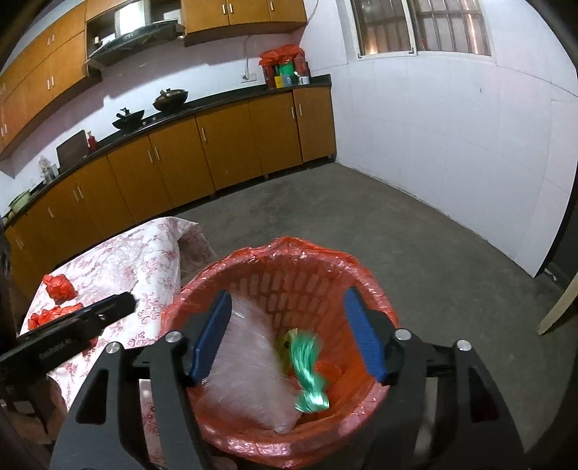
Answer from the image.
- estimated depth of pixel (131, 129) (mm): 1353
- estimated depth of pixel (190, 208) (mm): 1720
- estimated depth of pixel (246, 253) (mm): 332
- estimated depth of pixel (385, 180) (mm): 1536
